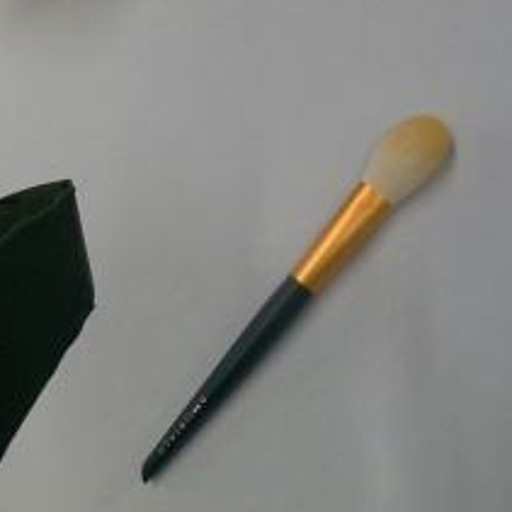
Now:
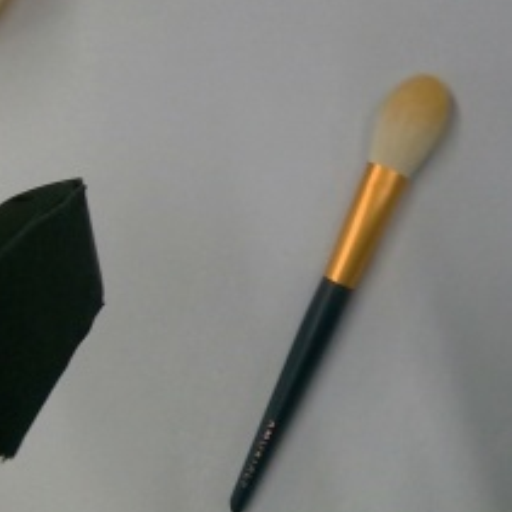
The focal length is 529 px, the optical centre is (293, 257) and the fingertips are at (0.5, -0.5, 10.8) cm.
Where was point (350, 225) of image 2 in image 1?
[325, 237]
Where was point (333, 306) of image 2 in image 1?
[290, 307]
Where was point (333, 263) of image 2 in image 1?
[301, 266]
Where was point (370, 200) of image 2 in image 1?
[350, 217]
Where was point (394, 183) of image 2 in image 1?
[378, 206]
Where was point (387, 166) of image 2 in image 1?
[376, 188]
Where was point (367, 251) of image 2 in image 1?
[336, 262]
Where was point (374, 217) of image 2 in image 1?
[350, 234]
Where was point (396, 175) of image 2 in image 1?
[382, 200]
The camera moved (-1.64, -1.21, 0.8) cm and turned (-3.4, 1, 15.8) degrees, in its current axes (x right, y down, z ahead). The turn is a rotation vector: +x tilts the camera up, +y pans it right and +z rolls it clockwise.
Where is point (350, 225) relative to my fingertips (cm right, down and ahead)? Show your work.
In image 1: (325, 237)
Lens distortion: small
Corrected for the turn = (325, 237) rotated by (3.4, -1, -15.8) degrees = (305, 199)
Parallax in x = 305 − 350 = -45 px
Pixels from centre = 305 − 293 = 12 px
Depth = (focal length × move right − pixels from centre × move ahead) / parallax = (529 × (-1.64) − 12 × 0.8) / (-45) = (-867.56 − 9.6) / (-45) = -877.16 / (-45) = 19.5 cm
Right of the camera = (x − centre x) × depth / focal length = (350 − 293) × 19.5 / 529 = 2.1 cm
Down from the camera = (y − centre y) × depth / focal length = (225 − 257) × 19.5 / 529 = -1.2 cm
From the fingertips = (right, down, depth) − fingertips = (2.1, -1.2, 19.5) − (0.5, -0.5, 10.8) = (1.6, -0.7, 8.7) cm
Between the fingers? no
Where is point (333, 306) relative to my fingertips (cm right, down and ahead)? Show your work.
In image 1: (290, 307)
Lens distortion: small
Corrected for the turn = (290, 307) rotated by (3.4, -1, -15.8) degrees = (290, 276)
Parallax in x = 290 − 333 = -43 px
Pixels from centre = 290 − 293 = -3 px
Depth = (focal length × move right − pixels from centre × move ahead) / parallax = (529 × (-1.64) − (-3) × 0.8) / (-43) = (-867.56 − (-2.4)) / (-43) = -865.16 / (-43) = 20.1 cm
Right of the camera = (x − centre x) × depth / focal length = (333 − 293) × 20.1 / 529 = 1.5 cm
Down from the camera = (y − centre y) × depth / focal length = (306 − 257) × 20.1 / 529 = 1.9 cm
From the fingertips = (right, down, depth) − fingertips = (1.5, 1.9, 20.1) − (0.5, -0.5, 10.8) = (1.0, 2.4, 9.3) cm
Between the fingers? no
